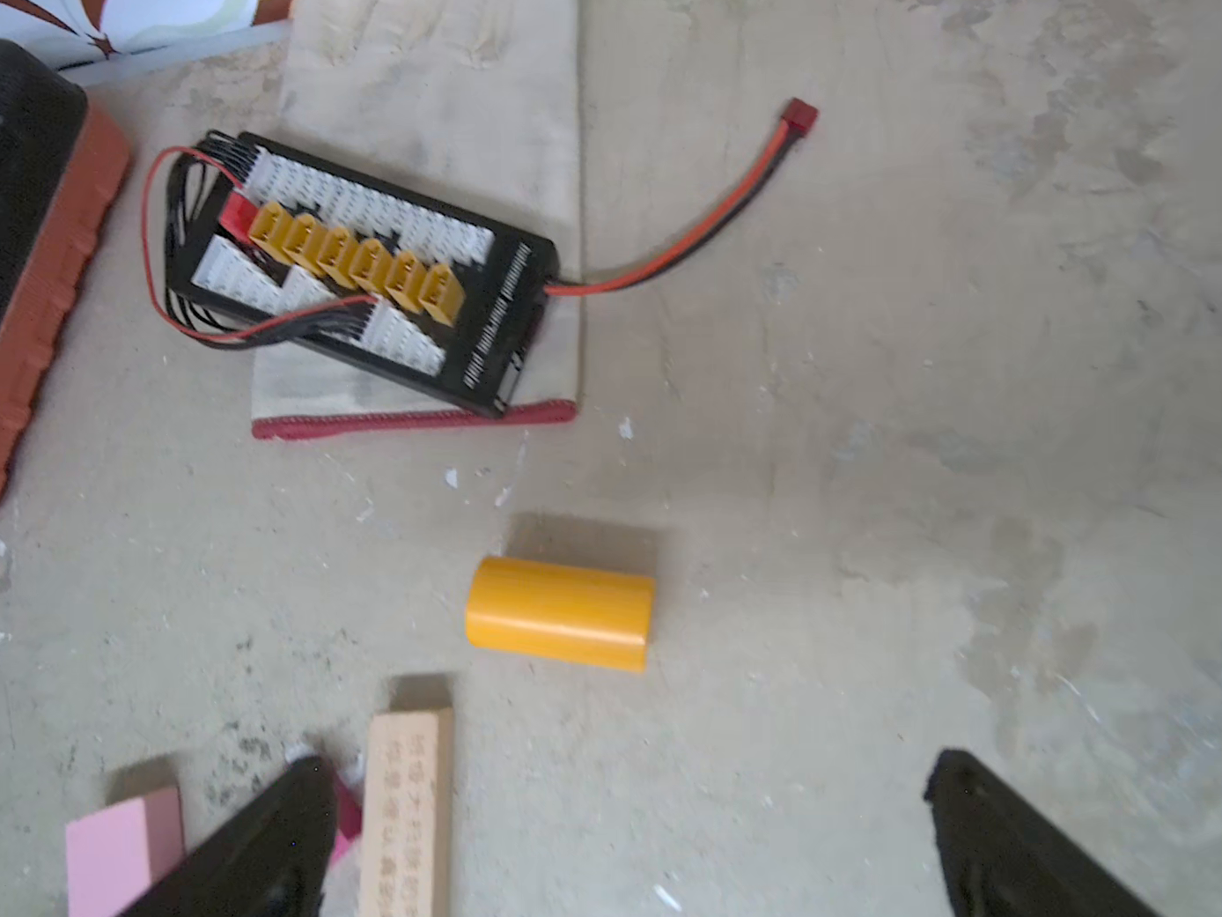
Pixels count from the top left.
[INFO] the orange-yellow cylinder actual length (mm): 60
